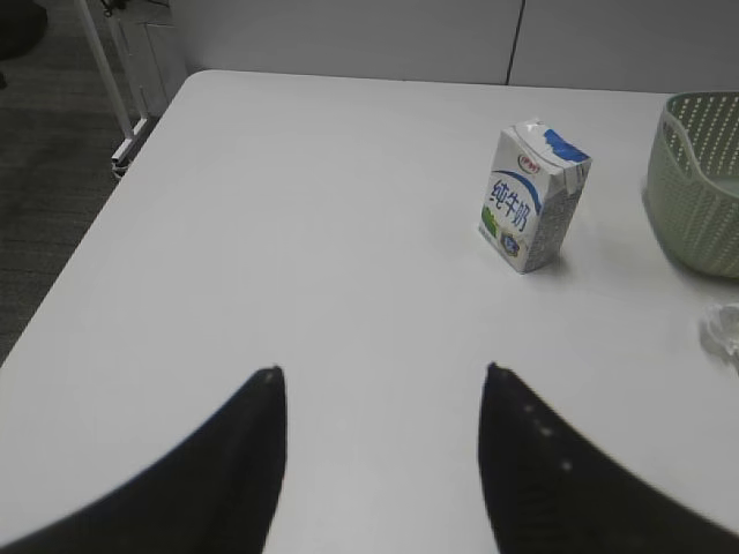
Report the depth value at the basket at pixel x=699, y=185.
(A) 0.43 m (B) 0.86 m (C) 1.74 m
(A)
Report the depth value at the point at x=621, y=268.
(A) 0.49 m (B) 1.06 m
(A)
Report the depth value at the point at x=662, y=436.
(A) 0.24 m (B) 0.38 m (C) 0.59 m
(B)
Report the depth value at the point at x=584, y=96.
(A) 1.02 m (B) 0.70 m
(B)
